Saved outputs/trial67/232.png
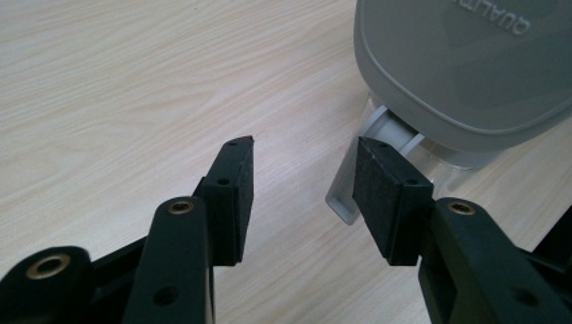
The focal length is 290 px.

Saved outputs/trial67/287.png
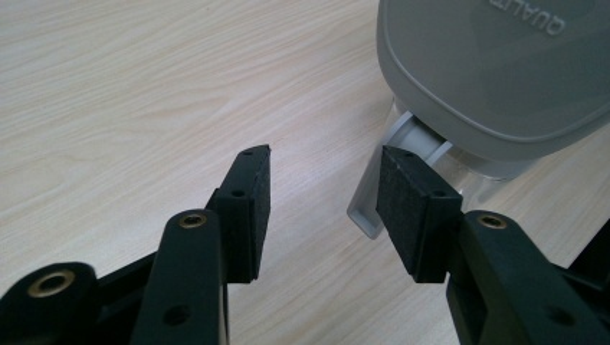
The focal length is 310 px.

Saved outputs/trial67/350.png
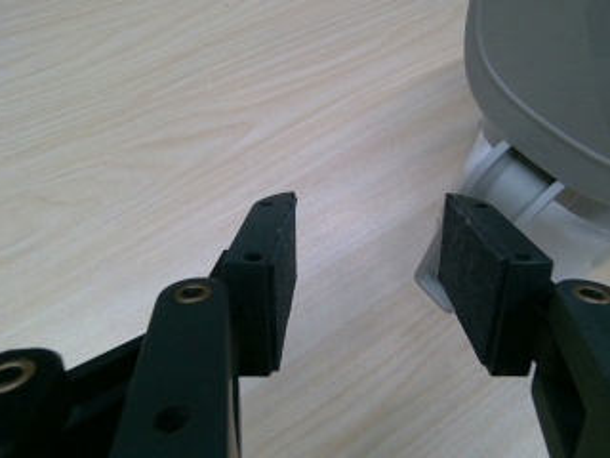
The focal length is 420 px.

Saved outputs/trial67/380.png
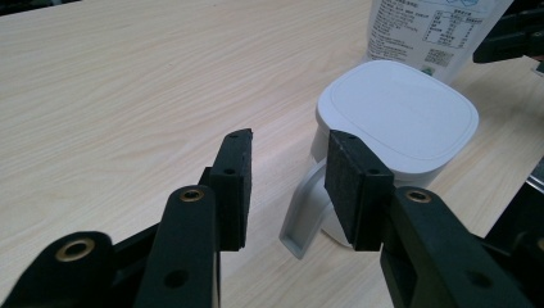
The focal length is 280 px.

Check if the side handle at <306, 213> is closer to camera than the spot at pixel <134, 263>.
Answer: No.
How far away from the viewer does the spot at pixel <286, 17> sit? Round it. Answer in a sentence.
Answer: The spot at pixel <286, 17> is at a depth of 0.46 metres.
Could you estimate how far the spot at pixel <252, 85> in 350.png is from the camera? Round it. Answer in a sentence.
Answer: The spot at pixel <252, 85> in 350.png sits 0.27 metres from the camera.
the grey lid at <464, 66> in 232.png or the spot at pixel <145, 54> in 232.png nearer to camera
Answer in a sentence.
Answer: Between the grey lid at <464, 66> in 232.png and the spot at pixel <145, 54> in 232.png, the lens is nearest to the grey lid at <464, 66> in 232.png.
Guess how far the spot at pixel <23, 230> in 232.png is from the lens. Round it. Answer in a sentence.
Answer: The spot at pixel <23, 230> in 232.png has a depth from the camera of 0.18 metres.
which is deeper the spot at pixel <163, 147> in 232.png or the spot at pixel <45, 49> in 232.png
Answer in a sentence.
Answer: Between the spot at pixel <163, 147> in 232.png and the spot at pixel <45, 49> in 232.png, the object deeper in the scene is the spot at pixel <45, 49> in 232.png.
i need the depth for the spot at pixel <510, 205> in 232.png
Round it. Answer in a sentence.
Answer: The spot at pixel <510, 205> in 232.png lies at roughly 0.21 metres from the camera.
